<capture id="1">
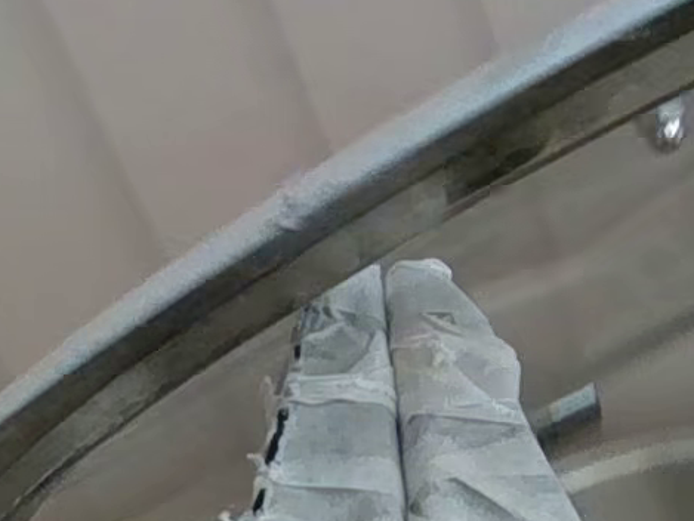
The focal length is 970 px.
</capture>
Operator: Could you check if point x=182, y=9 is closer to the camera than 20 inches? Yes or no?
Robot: Yes.
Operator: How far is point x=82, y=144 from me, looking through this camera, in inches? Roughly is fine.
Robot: The depth is 13 inches.
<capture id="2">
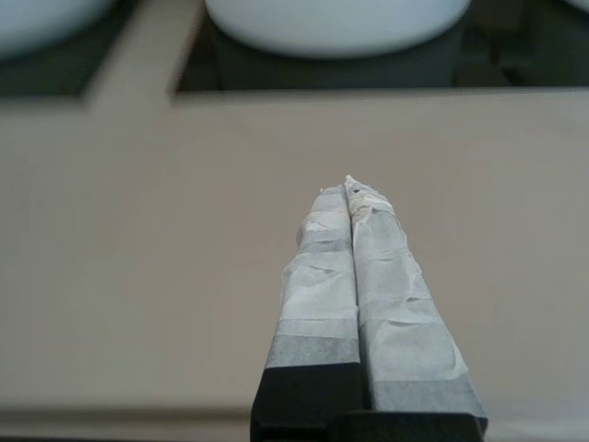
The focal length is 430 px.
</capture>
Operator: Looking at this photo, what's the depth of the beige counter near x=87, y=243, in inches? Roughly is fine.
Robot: Looks like 11 inches.
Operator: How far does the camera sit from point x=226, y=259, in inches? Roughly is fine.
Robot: Somewhere near 11 inches.
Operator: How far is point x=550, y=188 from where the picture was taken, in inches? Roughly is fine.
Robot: Around 11 inches.
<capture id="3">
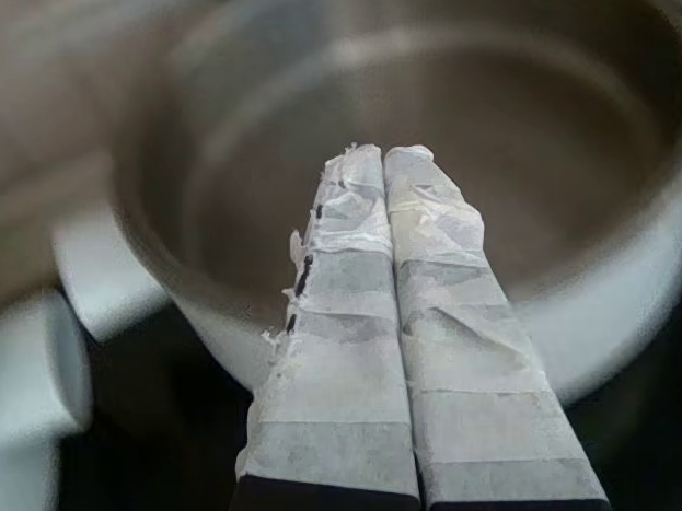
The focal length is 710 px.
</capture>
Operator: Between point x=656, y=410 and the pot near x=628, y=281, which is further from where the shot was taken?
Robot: Point x=656, y=410, I'd say.
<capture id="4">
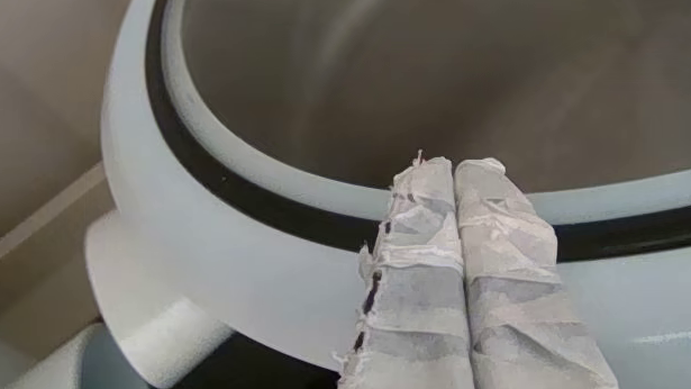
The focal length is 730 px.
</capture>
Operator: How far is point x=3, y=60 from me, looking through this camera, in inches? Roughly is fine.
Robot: Estimated at 15 inches.
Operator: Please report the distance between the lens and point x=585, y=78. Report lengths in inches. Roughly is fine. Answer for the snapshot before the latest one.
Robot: 18 inches.
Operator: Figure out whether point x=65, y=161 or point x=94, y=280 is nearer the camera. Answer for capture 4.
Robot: It looks like point x=94, y=280 is nearer.
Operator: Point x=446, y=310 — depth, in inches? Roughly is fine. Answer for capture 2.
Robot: I'd estimate 9 inches.
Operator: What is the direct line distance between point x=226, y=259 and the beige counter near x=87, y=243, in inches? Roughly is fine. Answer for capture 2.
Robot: Estimated: 4 inches.
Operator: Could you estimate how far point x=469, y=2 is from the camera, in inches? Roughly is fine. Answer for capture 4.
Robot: I'd estimate 13 inches.
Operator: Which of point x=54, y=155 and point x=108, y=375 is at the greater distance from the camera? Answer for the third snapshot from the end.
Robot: The farther one is point x=54, y=155.
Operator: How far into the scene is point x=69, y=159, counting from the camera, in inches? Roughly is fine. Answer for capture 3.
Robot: Roughly 22 inches.
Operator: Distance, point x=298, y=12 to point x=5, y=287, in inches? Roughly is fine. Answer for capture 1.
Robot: My estimate is 6 inches.
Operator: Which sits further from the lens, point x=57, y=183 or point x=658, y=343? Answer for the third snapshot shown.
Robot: My answer is point x=57, y=183.
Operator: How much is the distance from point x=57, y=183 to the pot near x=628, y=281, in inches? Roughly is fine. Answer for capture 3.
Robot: Somewhere around 17 inches.
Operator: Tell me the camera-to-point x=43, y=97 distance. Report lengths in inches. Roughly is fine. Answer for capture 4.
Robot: Point x=43, y=97 sits about 16 inches away.
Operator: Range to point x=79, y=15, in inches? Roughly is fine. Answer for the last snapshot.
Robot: 15 inches from the camera.
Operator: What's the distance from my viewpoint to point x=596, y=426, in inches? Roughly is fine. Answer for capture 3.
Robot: I'd say 15 inches.
